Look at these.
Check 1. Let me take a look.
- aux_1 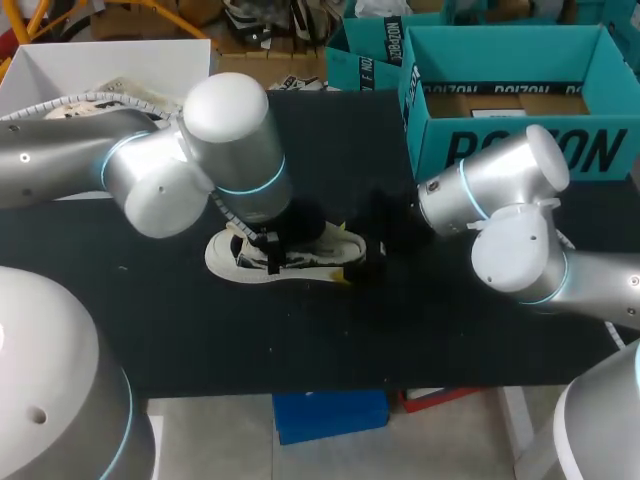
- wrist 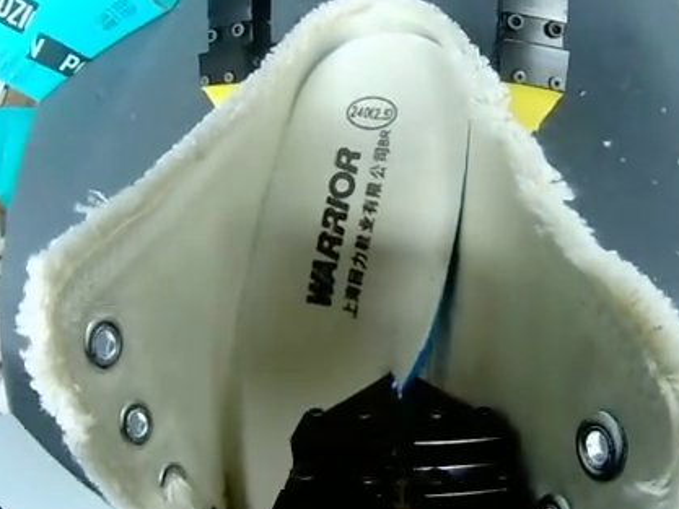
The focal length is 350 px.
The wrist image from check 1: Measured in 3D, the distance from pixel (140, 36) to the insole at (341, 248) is 11.2 inches.
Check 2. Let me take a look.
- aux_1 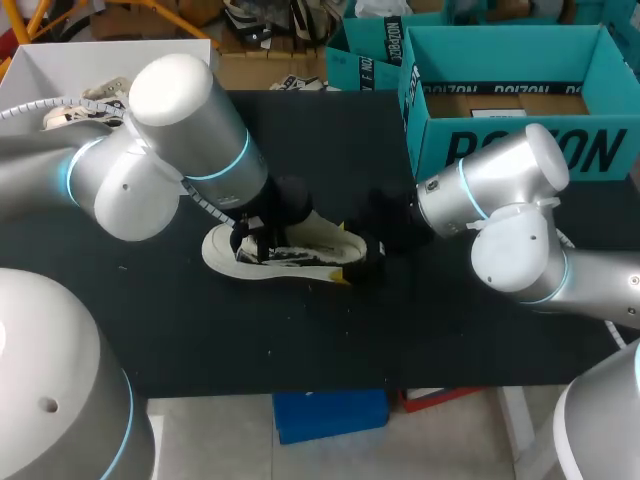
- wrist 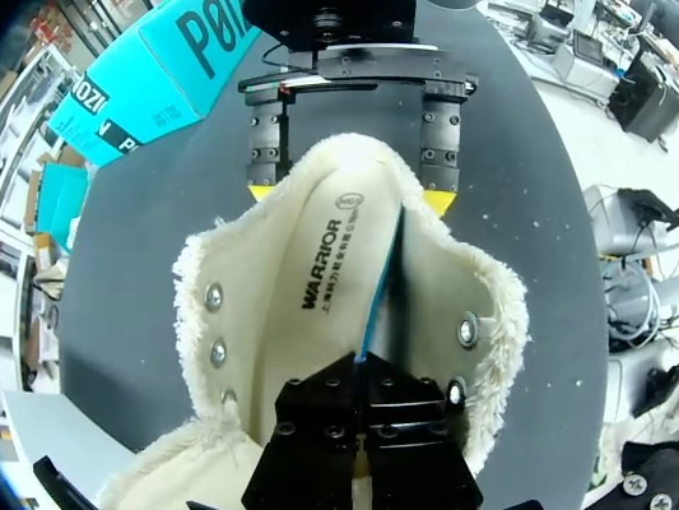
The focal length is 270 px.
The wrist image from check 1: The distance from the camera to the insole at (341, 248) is 3.9 inches.
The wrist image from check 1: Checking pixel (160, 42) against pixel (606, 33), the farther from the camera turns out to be pixel (160, 42).
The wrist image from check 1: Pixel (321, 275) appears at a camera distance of 3.9 inches.
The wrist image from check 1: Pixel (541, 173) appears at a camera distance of 2.5 inches.
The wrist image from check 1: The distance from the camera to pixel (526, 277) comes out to 2.6 inches.
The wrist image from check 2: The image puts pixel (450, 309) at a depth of 3.1 inches.
